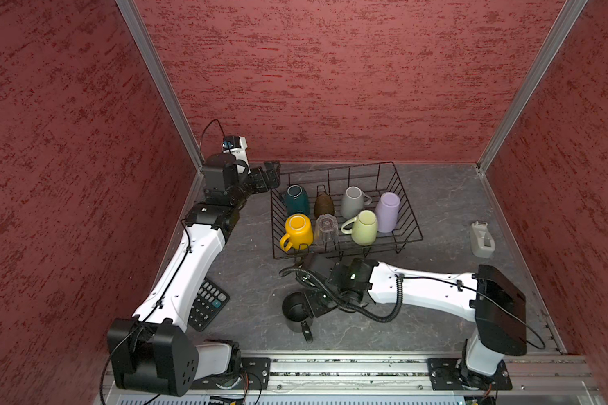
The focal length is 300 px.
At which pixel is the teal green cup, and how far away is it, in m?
(296, 199), 0.951 m
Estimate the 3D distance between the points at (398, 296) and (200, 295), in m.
0.632
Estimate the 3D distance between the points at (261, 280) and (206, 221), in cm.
43.6
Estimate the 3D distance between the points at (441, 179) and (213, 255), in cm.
96.3
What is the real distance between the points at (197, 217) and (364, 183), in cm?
73.5
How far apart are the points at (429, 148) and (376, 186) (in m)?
0.279
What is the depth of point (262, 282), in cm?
91.6
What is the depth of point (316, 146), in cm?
120.8
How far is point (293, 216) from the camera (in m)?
0.920
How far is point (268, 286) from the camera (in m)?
0.907
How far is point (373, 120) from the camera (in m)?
1.104
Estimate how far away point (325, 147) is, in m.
1.213
